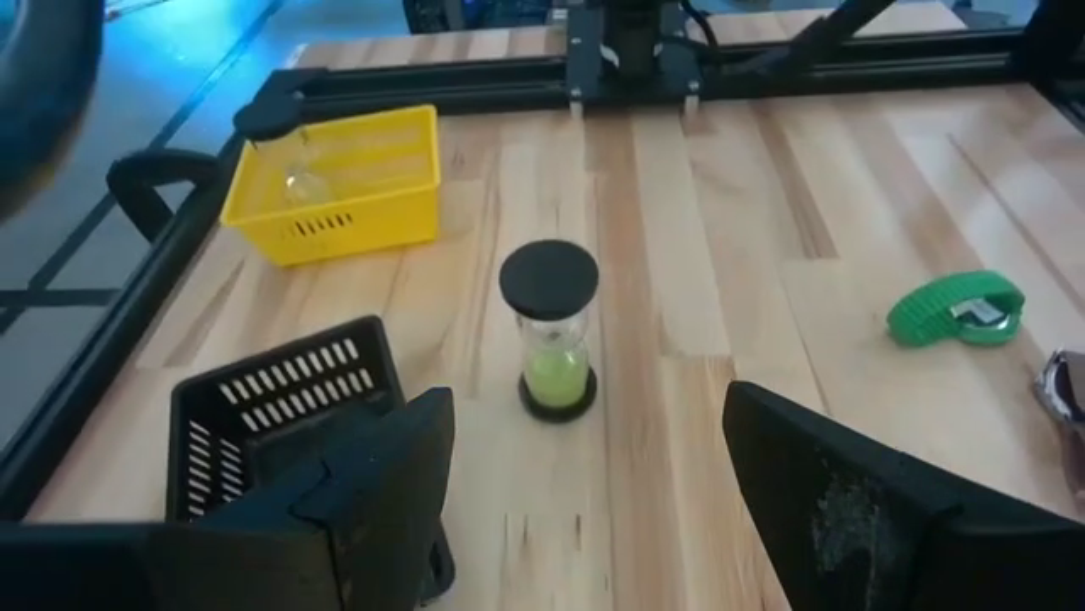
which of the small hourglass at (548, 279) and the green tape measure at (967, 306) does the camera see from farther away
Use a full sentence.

Measured from the camera, the farther of the small hourglass at (548, 279) and the green tape measure at (967, 306) is the green tape measure.

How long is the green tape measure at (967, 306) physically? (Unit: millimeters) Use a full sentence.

Measured along its longest side, the green tape measure at (967, 306) is about 76 millimeters.

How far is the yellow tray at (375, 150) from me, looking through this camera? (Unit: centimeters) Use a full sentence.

The distance between the lens and the yellow tray at (375, 150) is 46.2 centimeters.

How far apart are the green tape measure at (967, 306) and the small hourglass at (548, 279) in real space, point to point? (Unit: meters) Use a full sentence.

distance from the green tape measure at (967, 306) to the small hourglass at (548, 279) is roughly 0.254 meters

